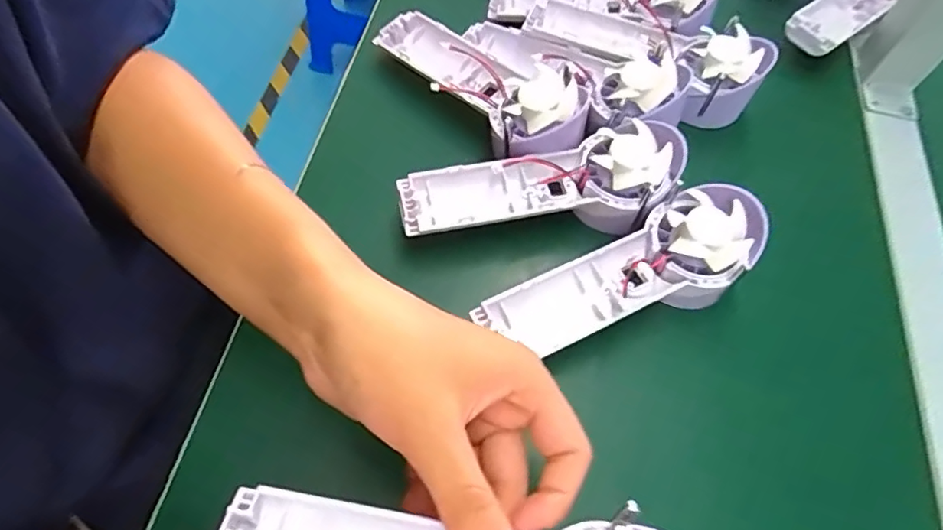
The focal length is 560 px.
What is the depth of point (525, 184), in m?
0.329
